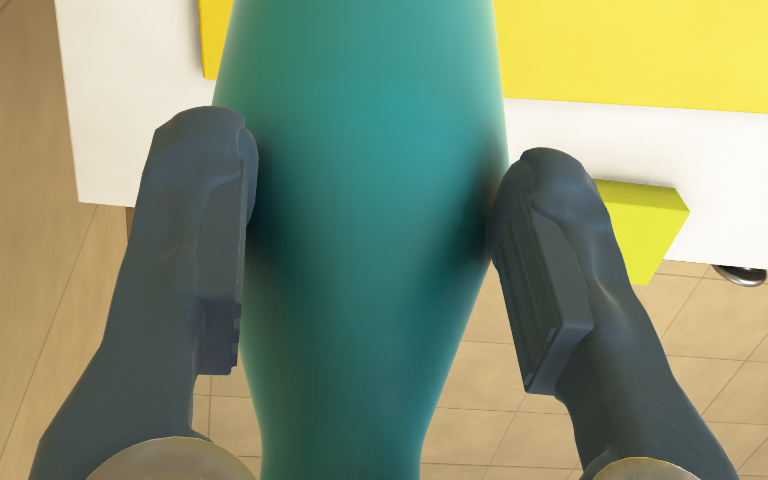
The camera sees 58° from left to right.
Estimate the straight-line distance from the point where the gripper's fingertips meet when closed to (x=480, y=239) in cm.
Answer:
2.1

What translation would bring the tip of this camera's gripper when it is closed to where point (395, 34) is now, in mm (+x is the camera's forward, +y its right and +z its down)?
(3, 3, -27)

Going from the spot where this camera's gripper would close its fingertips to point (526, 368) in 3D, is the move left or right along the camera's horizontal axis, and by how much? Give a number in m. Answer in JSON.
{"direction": "right", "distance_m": 0.022}

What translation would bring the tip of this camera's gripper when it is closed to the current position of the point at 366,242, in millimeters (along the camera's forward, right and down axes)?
(-12, -2, 10)

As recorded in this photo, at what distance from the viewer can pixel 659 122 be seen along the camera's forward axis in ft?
1.363

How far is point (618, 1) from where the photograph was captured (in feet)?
1.151

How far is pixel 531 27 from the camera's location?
0.357 m

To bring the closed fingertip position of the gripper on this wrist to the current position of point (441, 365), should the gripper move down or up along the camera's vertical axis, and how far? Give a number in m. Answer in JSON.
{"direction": "down", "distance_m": 0.031}

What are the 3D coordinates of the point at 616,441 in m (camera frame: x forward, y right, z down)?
(0.084, 0.028, 0.024)

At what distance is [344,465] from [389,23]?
0.252ft

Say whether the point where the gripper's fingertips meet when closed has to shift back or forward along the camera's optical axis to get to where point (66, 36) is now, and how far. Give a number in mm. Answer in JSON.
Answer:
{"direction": "forward", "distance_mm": 232}

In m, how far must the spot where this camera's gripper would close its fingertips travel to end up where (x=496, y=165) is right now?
0.023

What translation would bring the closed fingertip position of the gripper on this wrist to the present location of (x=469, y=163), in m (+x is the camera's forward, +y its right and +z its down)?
(-0.001, 0.016, -0.004)

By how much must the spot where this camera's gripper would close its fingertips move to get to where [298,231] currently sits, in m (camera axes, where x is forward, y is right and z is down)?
(-0.010, -0.013, 0.008)

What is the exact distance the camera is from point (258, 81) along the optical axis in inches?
4.88

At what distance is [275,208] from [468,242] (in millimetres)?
34

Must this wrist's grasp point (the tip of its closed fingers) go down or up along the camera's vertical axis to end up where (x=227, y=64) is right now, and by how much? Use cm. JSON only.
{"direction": "up", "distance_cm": 2.5}

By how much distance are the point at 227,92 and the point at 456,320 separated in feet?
0.197

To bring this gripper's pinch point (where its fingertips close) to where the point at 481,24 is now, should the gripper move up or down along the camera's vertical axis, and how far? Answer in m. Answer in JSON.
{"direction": "up", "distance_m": 0.035}

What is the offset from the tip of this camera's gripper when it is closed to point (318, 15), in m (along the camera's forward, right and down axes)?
(0.005, -0.011, -0.032)
